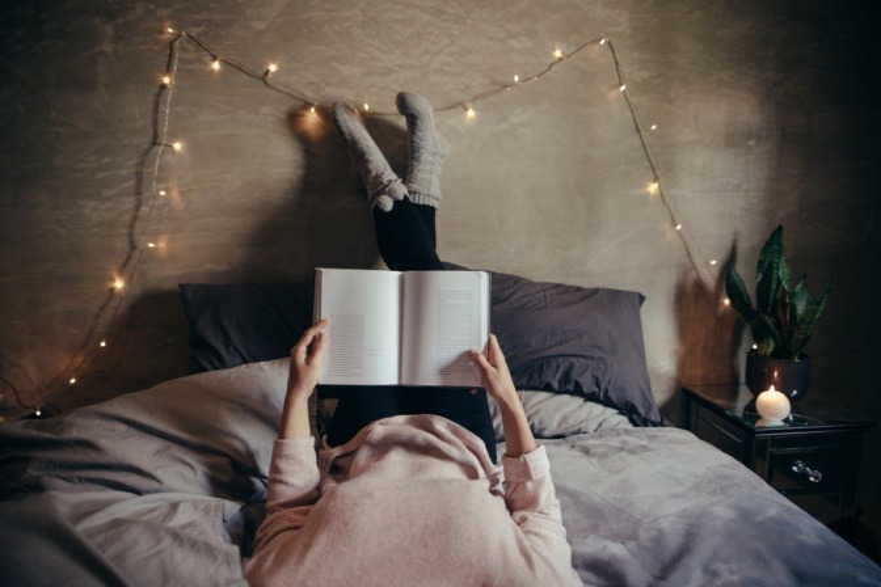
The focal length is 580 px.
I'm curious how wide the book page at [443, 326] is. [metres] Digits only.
0.157
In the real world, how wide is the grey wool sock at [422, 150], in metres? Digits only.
0.096
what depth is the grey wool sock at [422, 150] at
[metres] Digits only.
1.441
